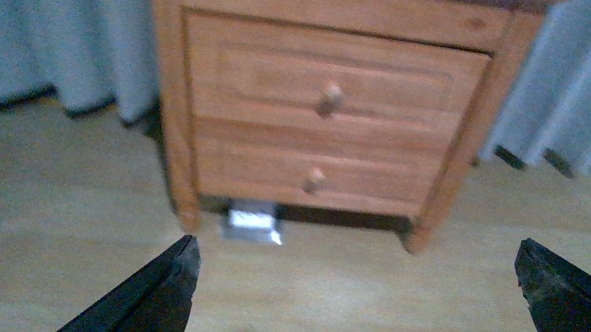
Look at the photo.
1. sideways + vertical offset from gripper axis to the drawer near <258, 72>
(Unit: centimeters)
Left 8.5 cm; down 7.6 cm.
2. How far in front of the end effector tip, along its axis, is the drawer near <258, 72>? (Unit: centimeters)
41.6 cm.
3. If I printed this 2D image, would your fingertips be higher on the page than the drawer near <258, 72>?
No.
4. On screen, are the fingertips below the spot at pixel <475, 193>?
Yes.
